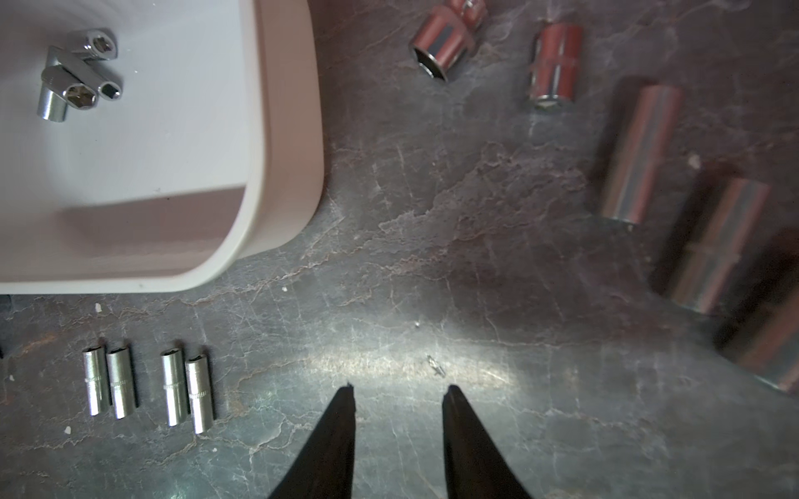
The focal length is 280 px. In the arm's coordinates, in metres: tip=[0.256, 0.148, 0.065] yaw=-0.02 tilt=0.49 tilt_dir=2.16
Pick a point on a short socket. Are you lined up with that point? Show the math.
Short socket: pixel (198, 378)
Going straight down, the gripper lands at: (427, 340)
Offset right in the image ≈ -0.148 m
Offset up in the image ≈ -0.037 m
Image right, in the arm's axes = (cos(yaw), sin(yaw)) = (cos(-0.02), sin(-0.02)) = (1.000, -0.020)
Image up, in the arm's axes = (-sin(yaw), cos(yaw)) = (0.020, 1.000)
Move = offset right × image right + offset up × image up = -0.148 × (1.000, -0.020) + (-0.037) × (0.020, 1.000) = (-0.149, -0.034) m
New position = tip + move = (0.256, 0.148) + (-0.149, -0.034) = (0.107, 0.114) m
Distance to move = √((-0.149)² + (-0.034)²) = 0.153 m
Lined up (within 0.02 m)? 0.153 ≥ 0.02, so no
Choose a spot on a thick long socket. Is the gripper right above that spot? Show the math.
Thick long socket: pixel (173, 356)
Going straight down, the gripper lands at: (427, 340)
Offset right in the image ≈ -0.171 m
Offset up in the image ≈ -0.026 m
Image right, in the arm's axes = (cos(yaw), sin(yaw)) = (cos(-0.02), sin(-0.02)) = (1.000, -0.020)
Image up, in the arm's axes = (-sin(yaw), cos(yaw)) = (0.020, 1.000)
Move = offset right × image right + offset up × image up = -0.171 × (1.000, -0.020) + (-0.026) × (0.020, 1.000) = (-0.172, -0.023) m
New position = tip + move = (0.256, 0.148) + (-0.172, -0.023) = (0.084, 0.125) m
Distance to move = √((-0.172)² + (-0.023)²) = 0.174 m
Lined up (within 0.02 m)? 0.174 ≥ 0.02, so no
